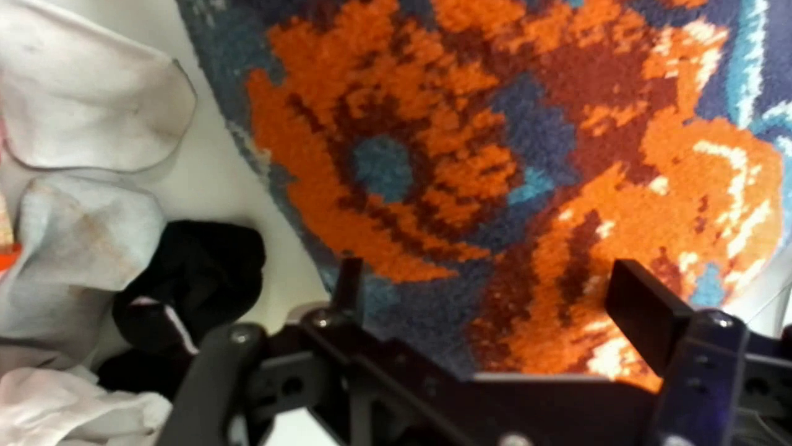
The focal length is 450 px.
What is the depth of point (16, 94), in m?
0.20
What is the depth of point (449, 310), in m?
0.17
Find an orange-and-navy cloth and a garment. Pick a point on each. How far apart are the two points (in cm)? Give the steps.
Orange-and-navy cloth: at (510, 141), depth ≈ 14.8 cm
Garment: at (97, 96), depth ≈ 21.4 cm
Gap in the image plane ≈ 18.1 cm
Depth gap = 21.4 - 14.8 = 6.6 cm
Straight-line distance = √(gap in the image plane² + depth gap²) = √(18.1² + 6.6²) = 19.3 cm
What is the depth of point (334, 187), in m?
0.15
